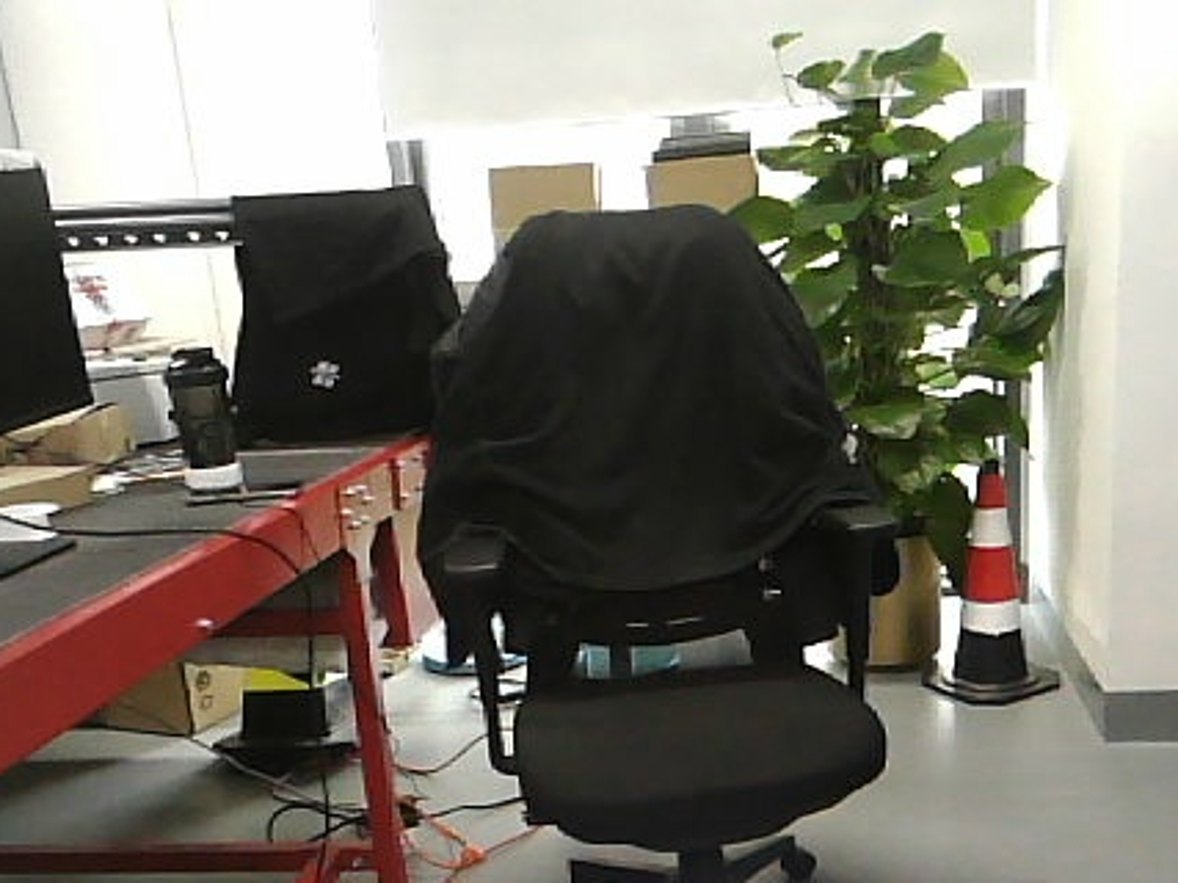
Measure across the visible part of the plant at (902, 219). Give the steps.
Physical size ≈ 99.0 cm
Edge pixels: (820, 61), (1020, 443)
Apparent size = √((1020 - 820)² + (443 - 61)²) = 431 px
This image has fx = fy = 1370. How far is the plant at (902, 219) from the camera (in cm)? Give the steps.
Depth = focal length · physical size / apparent size = 1370 · 99.0 / 431 = 314.7 cm
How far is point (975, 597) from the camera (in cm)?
298.1
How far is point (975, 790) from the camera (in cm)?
257.1
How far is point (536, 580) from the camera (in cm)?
200.9
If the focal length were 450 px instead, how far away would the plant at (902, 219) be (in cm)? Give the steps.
Depth = focal length · physical size / apparent size = 450 · 99.0 / 431 = 103.4 cm
